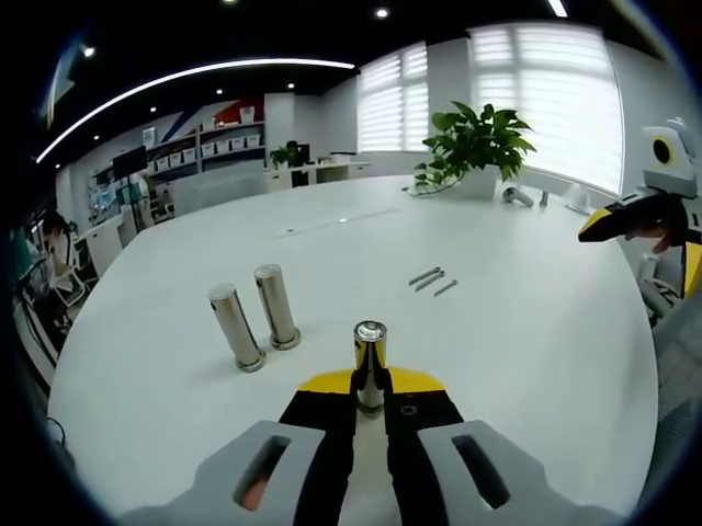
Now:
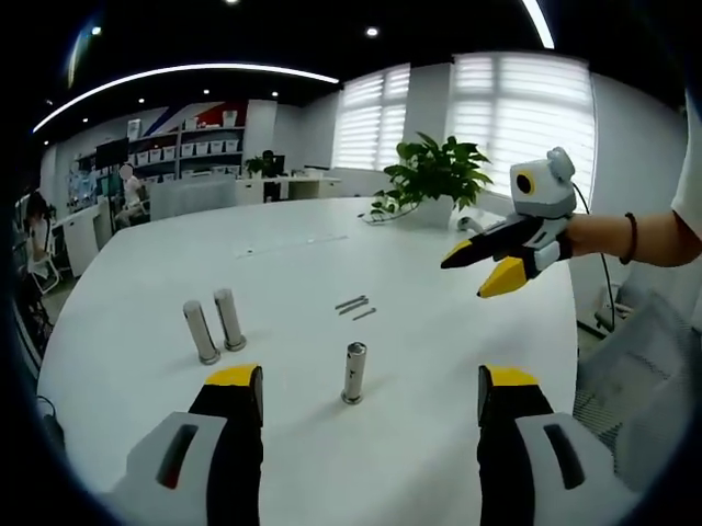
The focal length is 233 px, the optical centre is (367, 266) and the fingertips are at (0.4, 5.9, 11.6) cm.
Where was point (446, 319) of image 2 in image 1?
[532, 289]
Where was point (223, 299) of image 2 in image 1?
[268, 278]
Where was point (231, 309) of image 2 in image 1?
[281, 292]
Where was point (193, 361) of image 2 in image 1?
[229, 367]
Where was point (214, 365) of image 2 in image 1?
[260, 371]
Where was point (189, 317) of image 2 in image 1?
[218, 307]
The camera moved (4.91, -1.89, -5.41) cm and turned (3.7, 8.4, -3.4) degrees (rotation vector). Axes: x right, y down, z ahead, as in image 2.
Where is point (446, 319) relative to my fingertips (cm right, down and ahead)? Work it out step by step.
Match in image 1: (532, 289)
Lens distortion: too large to triangulate
Estimated depth ≈ 30.5 cm
Right of the camera ≈ 11.1 cm
Down from the camera ≈ 7.4 cm
From the fingertips = (right, down, depth) - fingertips = (11.1, 7.4, 30.5) - (0.4, 5.9, 11.6) = (10.7, 1.5, 18.9) cm
Between the fingers? no
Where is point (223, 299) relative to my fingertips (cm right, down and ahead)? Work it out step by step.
Match in image 1: (268, 278)
Lens distortion: too large to triangulate
Estimated depth ≈ 18.4 cm
Right of the camera ≈ -13.3 cm
Down from the camera ≈ 3.1 cm
From the fingertips = (right, down, depth) - fingertips = (-13.3, 3.1, 18.4) - (0.4, 5.9, 11.6) = (-13.7, -2.8, 6.8) cm
Between the fingers? no
